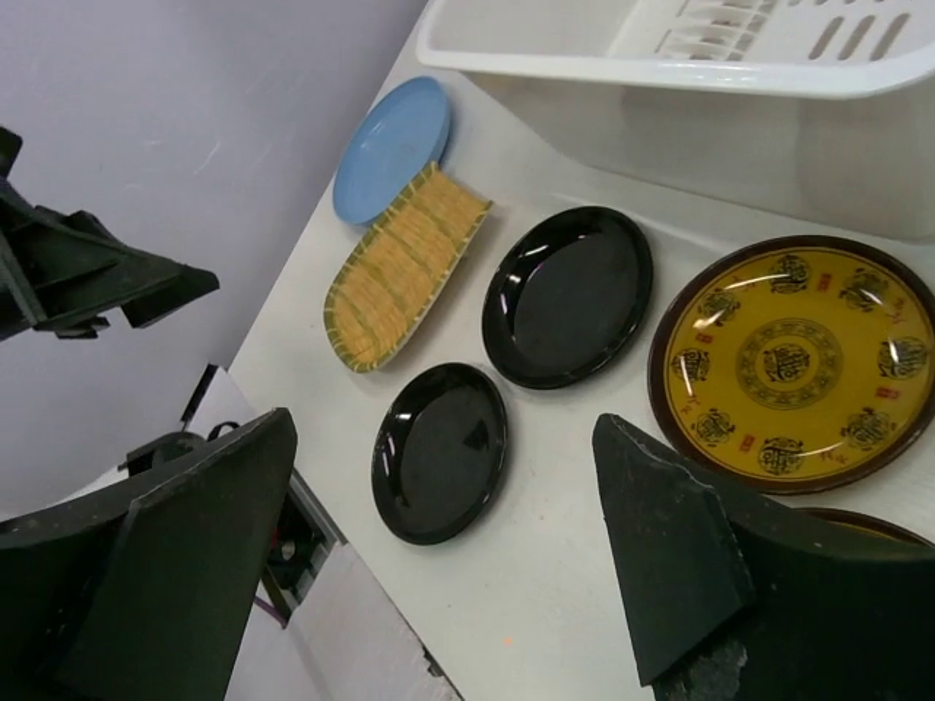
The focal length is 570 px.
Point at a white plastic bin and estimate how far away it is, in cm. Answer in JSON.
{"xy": [791, 108], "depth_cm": 22.0}
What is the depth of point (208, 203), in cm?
77.9
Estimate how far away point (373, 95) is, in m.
0.851
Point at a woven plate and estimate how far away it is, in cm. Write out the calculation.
Location: (384, 288)
Edges: (337, 356), (457, 185)
Apparent size = √((457 - 337)² + (356 - 185)²) = 209 px
Real size ≈ 20.9 cm
Distance from the camera = focal length · real size / apparent size = 570 · 20.9 / 209 = 57.0 cm
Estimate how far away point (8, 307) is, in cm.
37.3
